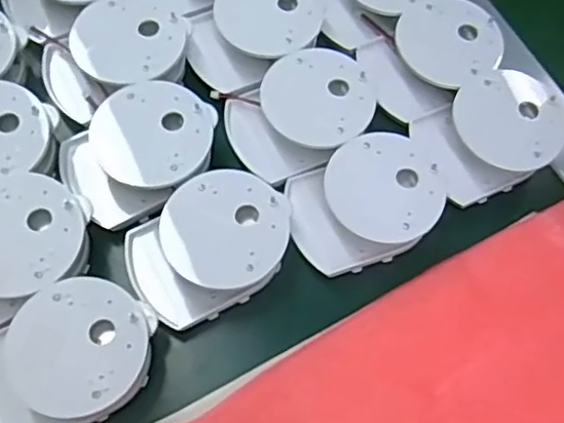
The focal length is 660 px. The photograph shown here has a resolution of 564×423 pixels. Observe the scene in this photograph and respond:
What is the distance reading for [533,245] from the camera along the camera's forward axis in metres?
0.353

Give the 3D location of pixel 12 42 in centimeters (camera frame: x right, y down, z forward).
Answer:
(-14.9, -9.3, 37.3)

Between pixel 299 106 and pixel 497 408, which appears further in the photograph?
pixel 299 106

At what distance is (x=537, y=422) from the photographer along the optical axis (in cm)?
31.8

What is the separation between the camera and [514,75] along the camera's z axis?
373 millimetres

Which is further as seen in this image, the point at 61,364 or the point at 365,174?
the point at 365,174

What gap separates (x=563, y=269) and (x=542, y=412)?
0.076 metres

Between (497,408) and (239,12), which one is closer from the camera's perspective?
(497,408)

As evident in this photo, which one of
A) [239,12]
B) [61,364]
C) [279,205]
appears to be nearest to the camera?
[61,364]

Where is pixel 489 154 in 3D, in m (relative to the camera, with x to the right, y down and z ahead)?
(0.114, -0.031, 0.357)

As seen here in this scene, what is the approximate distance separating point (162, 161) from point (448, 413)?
192 millimetres

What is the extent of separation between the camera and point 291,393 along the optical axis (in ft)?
1.054

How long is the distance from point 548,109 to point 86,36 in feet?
0.865

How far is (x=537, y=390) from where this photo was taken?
32.4cm

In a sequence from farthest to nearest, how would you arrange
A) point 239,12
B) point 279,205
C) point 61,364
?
1. point 239,12
2. point 279,205
3. point 61,364

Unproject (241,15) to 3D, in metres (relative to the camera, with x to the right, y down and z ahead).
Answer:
(-0.023, -0.115, 0.390)

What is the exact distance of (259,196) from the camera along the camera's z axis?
338 millimetres

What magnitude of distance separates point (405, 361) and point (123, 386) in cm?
13.6

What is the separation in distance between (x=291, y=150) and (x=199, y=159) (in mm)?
58

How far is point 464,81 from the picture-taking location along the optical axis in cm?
37.1

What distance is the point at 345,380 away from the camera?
1.063 feet

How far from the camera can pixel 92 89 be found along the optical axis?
0.379 m

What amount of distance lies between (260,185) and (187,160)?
0.134 feet
